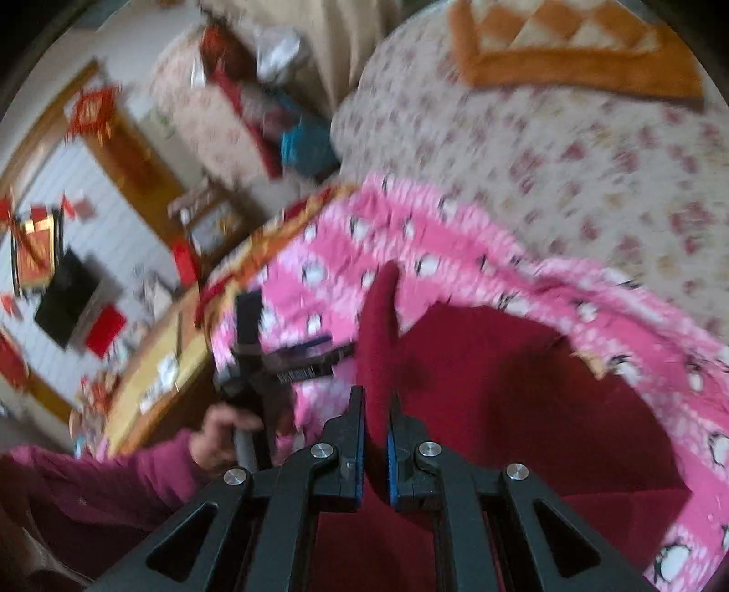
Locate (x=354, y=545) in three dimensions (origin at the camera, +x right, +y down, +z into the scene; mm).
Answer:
(-12, 232, 227)

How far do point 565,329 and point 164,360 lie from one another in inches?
50.63

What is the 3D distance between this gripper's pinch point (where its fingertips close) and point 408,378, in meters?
0.22

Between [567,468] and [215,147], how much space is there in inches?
72.79

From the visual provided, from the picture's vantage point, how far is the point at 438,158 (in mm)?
481

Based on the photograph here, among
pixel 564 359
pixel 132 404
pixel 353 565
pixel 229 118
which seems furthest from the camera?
pixel 229 118

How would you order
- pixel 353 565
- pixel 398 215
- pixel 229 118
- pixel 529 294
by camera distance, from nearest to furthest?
pixel 353 565 → pixel 529 294 → pixel 398 215 → pixel 229 118

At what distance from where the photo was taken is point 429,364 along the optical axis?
0.34m

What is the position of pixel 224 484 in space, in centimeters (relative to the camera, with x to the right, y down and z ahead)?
(-4.0, 4.6, 6.3)

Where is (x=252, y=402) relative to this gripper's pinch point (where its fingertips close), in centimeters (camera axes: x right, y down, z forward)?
(-11.8, 4.5, 13.7)

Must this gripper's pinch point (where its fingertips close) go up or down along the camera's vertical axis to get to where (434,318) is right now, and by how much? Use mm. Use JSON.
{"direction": "up", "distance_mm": 44}

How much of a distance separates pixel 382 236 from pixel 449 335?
30.7cm

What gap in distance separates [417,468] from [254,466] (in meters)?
0.27

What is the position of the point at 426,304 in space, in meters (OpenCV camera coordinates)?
(0.096, -0.030, 0.445)

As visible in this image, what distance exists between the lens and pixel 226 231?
55.10 inches

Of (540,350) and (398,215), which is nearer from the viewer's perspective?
(540,350)

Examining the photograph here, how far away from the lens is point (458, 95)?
35.1 cm

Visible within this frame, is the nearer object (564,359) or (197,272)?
(564,359)

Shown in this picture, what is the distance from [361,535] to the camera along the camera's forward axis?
23.2 centimetres

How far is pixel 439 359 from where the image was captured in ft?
1.12

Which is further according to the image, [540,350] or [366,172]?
[366,172]

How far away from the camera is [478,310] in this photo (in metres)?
0.36

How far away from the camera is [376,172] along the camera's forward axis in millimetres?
628

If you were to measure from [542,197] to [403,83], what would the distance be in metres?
0.38

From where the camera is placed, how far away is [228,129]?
109.9cm

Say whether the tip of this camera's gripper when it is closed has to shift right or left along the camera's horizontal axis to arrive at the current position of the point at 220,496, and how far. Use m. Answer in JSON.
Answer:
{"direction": "left", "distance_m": 0.041}

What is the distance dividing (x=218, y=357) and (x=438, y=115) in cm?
69.6
